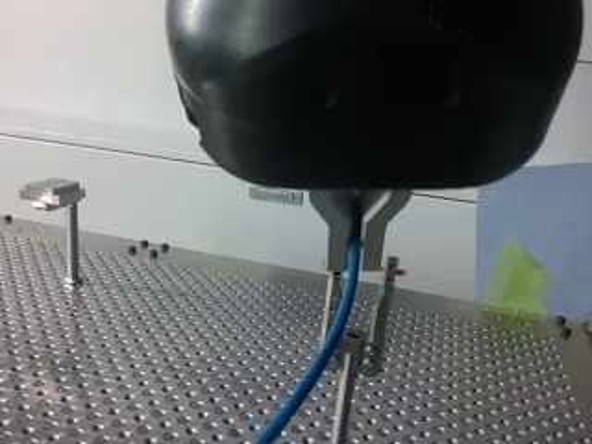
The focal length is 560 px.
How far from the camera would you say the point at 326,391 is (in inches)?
17.92

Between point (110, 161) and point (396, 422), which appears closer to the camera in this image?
point (396, 422)

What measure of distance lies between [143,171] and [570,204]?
2.812 ft

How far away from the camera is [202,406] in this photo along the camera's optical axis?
1.389ft

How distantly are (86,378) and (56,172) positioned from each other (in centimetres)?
96.6

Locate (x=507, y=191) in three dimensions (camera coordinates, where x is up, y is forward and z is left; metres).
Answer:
(0.056, 1.030, -0.390)

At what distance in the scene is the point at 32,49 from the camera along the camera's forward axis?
1513 millimetres

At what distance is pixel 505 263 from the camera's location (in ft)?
2.19

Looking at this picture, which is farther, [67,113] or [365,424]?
[67,113]

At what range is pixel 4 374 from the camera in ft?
1.45

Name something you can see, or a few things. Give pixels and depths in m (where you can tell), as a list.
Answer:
- clip-topped post (73, 245): 0.608 m
- thin post (343, 383): 0.295 m
- blue cable (346, 296)

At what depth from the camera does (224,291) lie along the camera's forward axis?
0.63 m

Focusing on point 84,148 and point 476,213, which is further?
point 84,148

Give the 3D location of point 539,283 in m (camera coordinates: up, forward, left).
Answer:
(-0.075, 0.670, -0.293)

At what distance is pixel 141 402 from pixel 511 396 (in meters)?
0.30

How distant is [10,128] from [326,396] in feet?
3.83

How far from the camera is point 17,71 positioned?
5.057ft

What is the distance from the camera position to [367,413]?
1.416 ft
